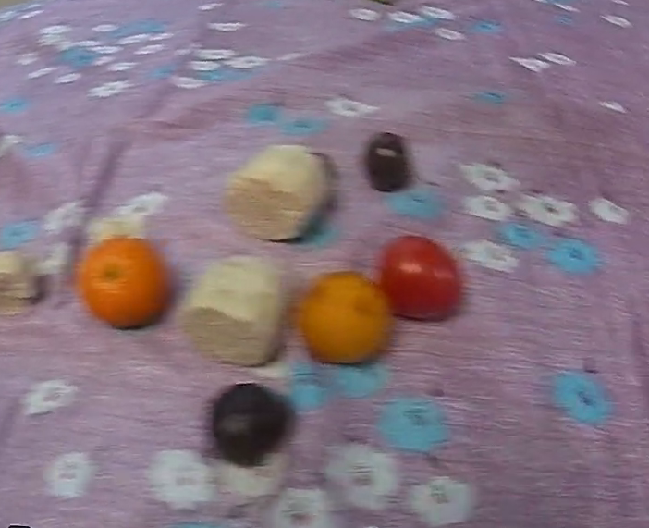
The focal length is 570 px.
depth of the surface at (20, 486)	6 in.
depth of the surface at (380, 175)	10 in.
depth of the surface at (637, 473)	6 in.
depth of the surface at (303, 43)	16 in.
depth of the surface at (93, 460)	7 in.
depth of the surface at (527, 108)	13 in.
